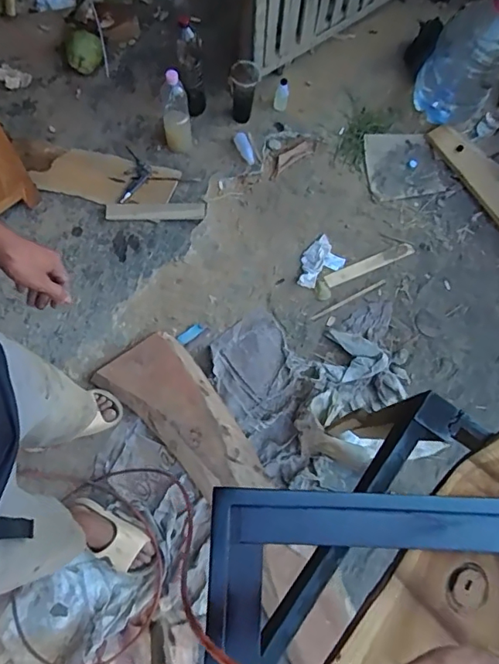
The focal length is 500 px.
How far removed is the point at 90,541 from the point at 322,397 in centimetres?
68.3

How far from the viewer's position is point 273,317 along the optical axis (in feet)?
4.83

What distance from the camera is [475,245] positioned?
1582 mm

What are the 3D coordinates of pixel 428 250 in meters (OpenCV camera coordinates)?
(0.561, -0.257, 1.571)

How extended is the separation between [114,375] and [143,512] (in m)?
0.36

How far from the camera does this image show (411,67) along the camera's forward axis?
1626 mm

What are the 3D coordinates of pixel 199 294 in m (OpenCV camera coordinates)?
(-0.144, -0.111, 1.461)

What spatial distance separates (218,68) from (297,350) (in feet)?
2.99

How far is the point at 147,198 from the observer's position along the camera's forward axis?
1.45 metres

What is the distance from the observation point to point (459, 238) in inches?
62.36

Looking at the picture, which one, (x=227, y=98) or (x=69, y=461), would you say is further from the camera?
(x=227, y=98)

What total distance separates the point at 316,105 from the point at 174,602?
148.5 centimetres

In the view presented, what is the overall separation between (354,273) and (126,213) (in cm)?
70.3

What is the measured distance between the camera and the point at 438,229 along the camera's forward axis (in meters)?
1.59

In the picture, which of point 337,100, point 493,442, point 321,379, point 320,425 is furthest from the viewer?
point 337,100

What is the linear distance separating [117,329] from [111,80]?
0.80m

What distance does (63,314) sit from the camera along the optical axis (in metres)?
1.34

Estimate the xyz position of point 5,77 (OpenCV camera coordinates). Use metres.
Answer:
(-0.743, -0.776, 1.528)

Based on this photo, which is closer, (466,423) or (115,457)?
(466,423)

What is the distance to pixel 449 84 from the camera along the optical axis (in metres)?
1.54

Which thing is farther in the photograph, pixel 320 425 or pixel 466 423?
pixel 320 425

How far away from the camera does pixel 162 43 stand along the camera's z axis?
162.9cm

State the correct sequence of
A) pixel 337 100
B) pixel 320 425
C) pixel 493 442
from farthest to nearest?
1. pixel 337 100
2. pixel 320 425
3. pixel 493 442
